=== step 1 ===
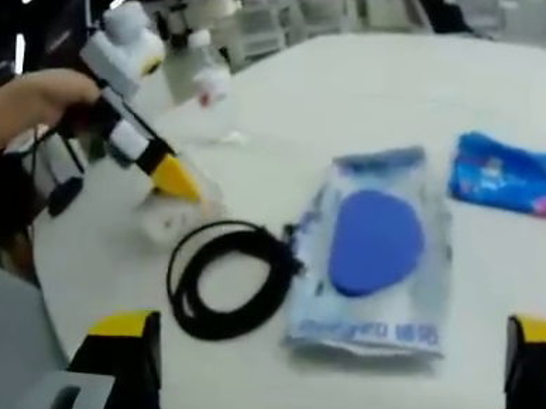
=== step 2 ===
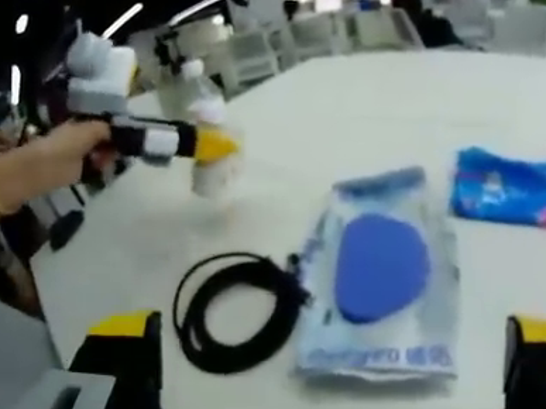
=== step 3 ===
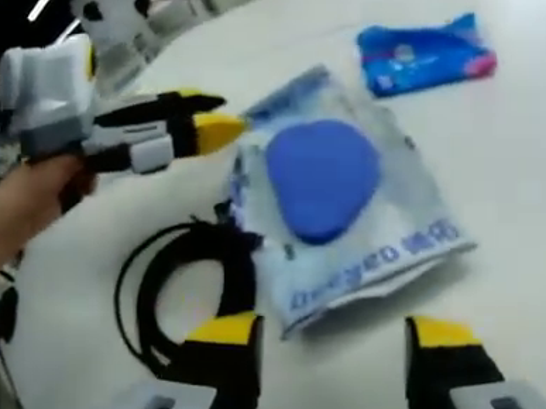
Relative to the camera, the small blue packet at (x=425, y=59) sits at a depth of 22.5 centimeters.
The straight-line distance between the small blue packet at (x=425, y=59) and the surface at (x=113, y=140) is 26.8 centimeters.
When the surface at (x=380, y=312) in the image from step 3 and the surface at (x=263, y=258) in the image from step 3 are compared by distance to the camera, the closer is the surface at (x=380, y=312) in the image from step 3.
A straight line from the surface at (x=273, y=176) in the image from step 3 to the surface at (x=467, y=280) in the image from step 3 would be 14.4 centimeters long.
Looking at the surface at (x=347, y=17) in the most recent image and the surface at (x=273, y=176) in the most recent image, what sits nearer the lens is the surface at (x=273, y=176) in the most recent image.
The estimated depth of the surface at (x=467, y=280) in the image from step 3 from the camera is 12.1 centimeters.
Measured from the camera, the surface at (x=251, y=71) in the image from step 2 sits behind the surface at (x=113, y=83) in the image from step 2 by 267.2 centimeters.
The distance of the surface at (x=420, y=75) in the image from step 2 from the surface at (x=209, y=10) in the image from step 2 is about 556.1 centimeters.
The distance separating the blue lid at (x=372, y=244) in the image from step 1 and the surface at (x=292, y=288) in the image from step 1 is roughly 7.1 centimeters.
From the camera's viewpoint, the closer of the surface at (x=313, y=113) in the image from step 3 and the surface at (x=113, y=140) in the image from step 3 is the surface at (x=113, y=140) in the image from step 3.
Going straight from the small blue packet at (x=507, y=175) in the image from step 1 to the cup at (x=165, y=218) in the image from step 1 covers 33.5 centimeters.
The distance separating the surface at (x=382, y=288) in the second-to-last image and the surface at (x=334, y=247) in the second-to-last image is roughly 6.9 centimeters.
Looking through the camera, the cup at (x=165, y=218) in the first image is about 27.0 centimeters away.
